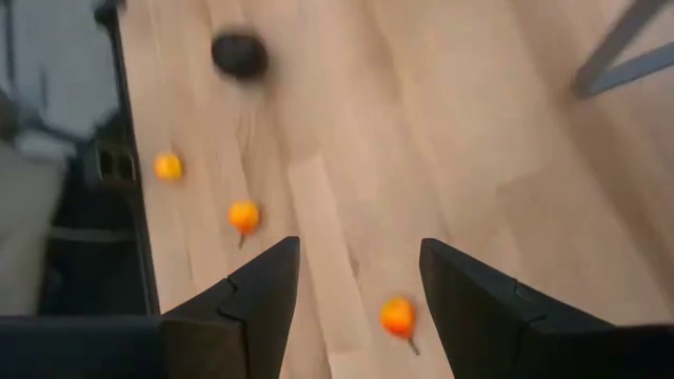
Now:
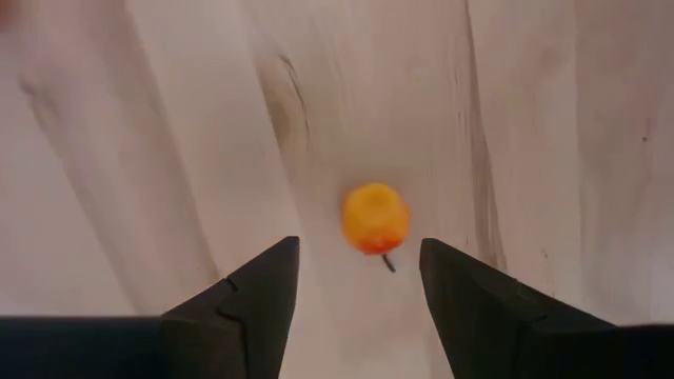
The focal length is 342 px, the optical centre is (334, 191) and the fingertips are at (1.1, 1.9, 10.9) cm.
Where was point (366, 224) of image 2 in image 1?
[392, 316]
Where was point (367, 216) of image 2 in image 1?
[391, 312]
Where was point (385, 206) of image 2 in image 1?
[401, 307]
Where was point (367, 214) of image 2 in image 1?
[392, 311]
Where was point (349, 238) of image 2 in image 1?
[385, 325]
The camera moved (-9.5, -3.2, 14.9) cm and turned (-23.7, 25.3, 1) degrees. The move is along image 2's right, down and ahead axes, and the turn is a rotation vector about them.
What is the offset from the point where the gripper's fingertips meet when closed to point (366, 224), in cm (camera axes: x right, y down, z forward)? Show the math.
Same point in image 1: (392, 316)
Lens distortion: small
Corrected for the turn = (392, 316) rotated by (23.7, -25.3, -1) degrees = (238, 169)
Disparity in x = 238 - 366 = -128 px
Pixels from centre = 238 - 334 = -96 px
Depth = (focal length * move right - pixels from centre * move ahead) / disparity = (342 * (-9.5) - (-96) * 14.9) / (-128) = (-3249 - (-1430.4)) / (-128) = -1818.6 / (-128) = 14.2 cm
Right of the camera = (x - centre x) * depth / focal length = (366 - 334) * 14.2 / 342 = 1.3 cm
Down from the camera = (y - centre y) * depth / focal length = (224 - 191) * 14.2 / 342 = 1.4 cm
Offset = (right, down, depth) - fingertips = (1.3, 1.4, 14.2) - (1.1, 1.9, 10.9) = (0.2, -0.5, 3.3) cm
If I closed now, would that point be between the fingertips? no
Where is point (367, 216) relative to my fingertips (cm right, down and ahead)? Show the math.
Same point in image 1: (391, 312)
Lens distortion: small
Corrected for the turn = (391, 312) rotated by (23.7, -25.3, -1) degrees = (237, 165)
Disparity in x = 237 - 367 = -130 px
Pixels from centre = 237 - 334 = -97 px
Depth = (focal length * move right - pixels from centre * move ahead) / disparity = (342 * (-9.5) - (-97) * 14.9) / (-130) = (-3249 - (-1445.3)) / (-130) = -1803.7 / (-130) = 13.9 cm
Right of the camera = (x - centre x) * depth / focal length = (367 - 334) * 13.9 / 342 = 1.3 cm
Down from the camera = (y - centre y) * depth / focal length = (216 - 191) * 13.9 / 342 = 1.0 cm
Offset = (right, down, depth) - fingertips = (1.3, 1.0, 13.9) - (1.1, 1.9, 10.9) = (0.2, -0.9, 3.0) cm
If I closed now, would that point be between the fingertips? no
